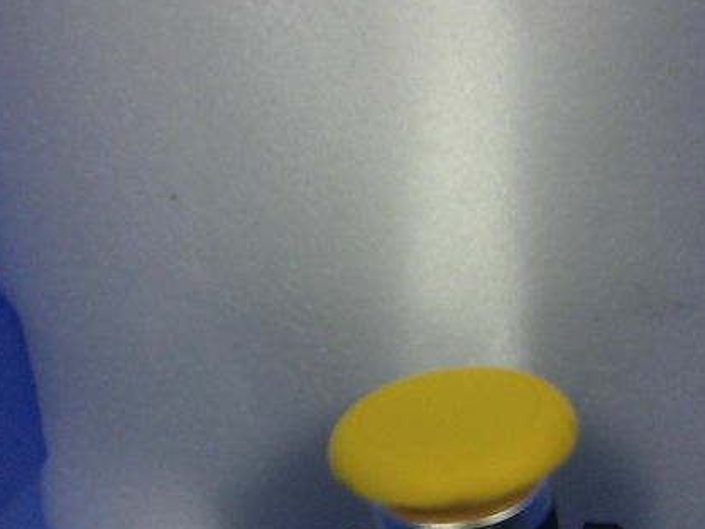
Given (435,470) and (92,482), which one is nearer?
(435,470)

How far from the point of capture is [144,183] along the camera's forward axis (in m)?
0.145

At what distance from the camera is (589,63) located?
0.137 m

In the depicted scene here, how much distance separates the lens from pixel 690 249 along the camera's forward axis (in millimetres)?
144

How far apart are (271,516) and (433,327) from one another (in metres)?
0.052

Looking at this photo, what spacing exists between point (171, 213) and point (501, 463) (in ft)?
0.241

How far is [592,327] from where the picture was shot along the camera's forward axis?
14.9cm

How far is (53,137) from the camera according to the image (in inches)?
5.64

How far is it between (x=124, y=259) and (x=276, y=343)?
0.032m

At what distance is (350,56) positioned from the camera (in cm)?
13.8

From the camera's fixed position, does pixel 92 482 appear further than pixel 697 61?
Yes

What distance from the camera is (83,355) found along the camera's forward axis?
15.4cm

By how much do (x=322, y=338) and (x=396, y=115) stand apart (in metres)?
0.044

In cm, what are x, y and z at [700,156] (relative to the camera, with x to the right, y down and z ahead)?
(6.4, -2.0, 14.0)

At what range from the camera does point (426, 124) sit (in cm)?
14.0

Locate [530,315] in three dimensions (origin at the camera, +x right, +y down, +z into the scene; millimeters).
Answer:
(34, 10, 149)

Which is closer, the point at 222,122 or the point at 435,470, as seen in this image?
the point at 435,470

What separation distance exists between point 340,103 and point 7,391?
7.9 centimetres

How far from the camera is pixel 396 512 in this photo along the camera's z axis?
0.405ft

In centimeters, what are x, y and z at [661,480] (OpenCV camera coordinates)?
(6.4, 4.5, 15.7)

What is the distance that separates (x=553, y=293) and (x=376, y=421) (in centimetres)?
4.4
